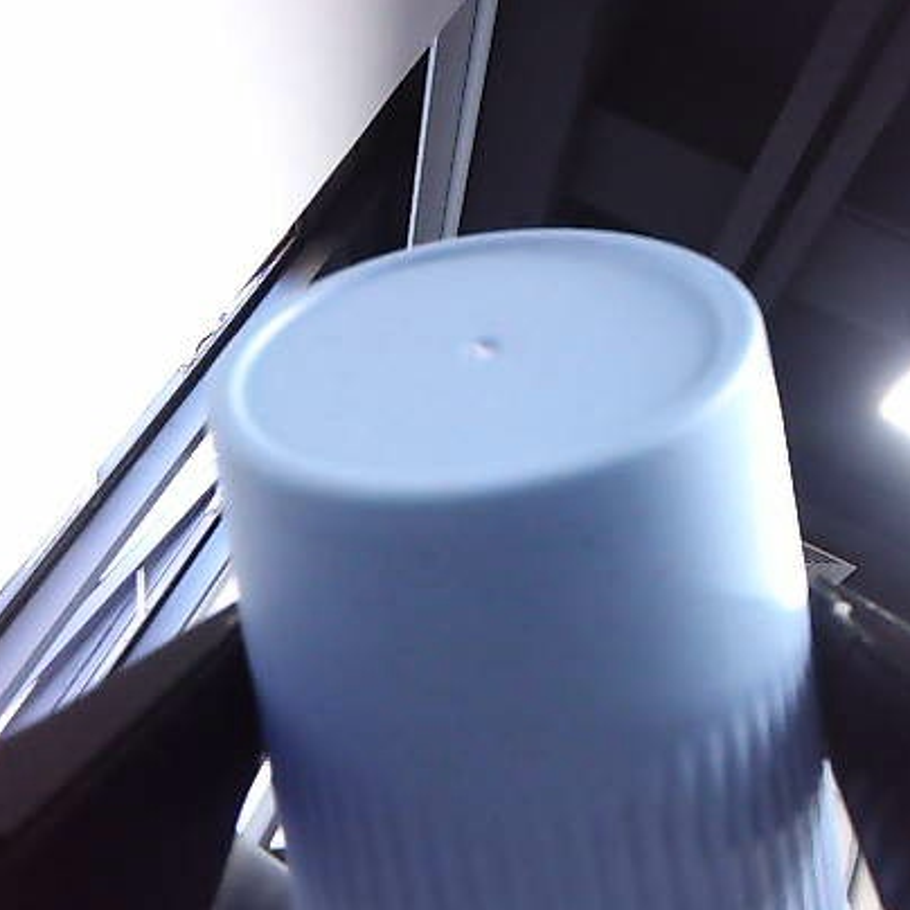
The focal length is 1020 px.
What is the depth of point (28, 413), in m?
1.006
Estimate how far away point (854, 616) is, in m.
0.118
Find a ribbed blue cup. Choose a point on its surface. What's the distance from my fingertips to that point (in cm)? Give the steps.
Where the fingertips would meet: at (538, 615), depth ≈ 13.3 cm
Ribbed blue cup: at (510, 487), depth ≈ 8.8 cm
Forward = object depth − fingertip depth = 8.8 − 13.3 = -4.5 cm
Right of the fingertips ≈ -0.2 cm
Down from the fingertips ≈ -2.0 cm
Total distance = √(forward² + right² + down²) = √((-4.5)² + (-0.2)² + (-2.0)²) = 4.9 cm
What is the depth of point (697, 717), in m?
0.097
